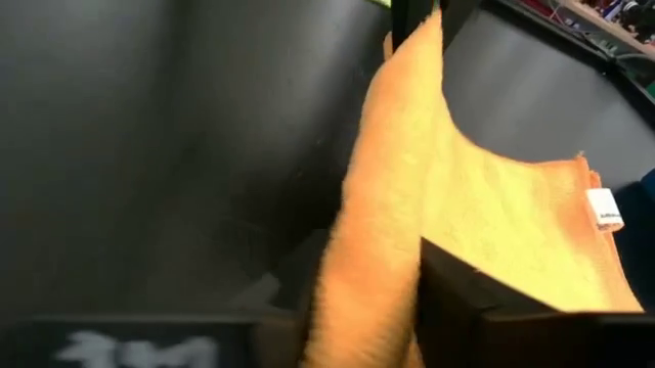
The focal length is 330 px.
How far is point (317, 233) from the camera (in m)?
0.103
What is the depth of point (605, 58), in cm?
56.2
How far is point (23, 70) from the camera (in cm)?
12.4
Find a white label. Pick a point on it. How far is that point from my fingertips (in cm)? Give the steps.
Where the fingertips would meet: at (360, 244), depth ≈ 10.9 cm
White label: at (606, 209), depth ≈ 17.4 cm
Ahead = object depth - fingertip depth = 17.4 - 10.9 = 6.5 cm
Right of the fingertips ≈ 13.7 cm
Down from the fingertips ≈ -0.7 cm
Distance = sqrt(ahead^2 + right^2 + down^2) = sqrt(6.5^2 + 13.7^2 + (-0.7)^2) = 15.2 cm
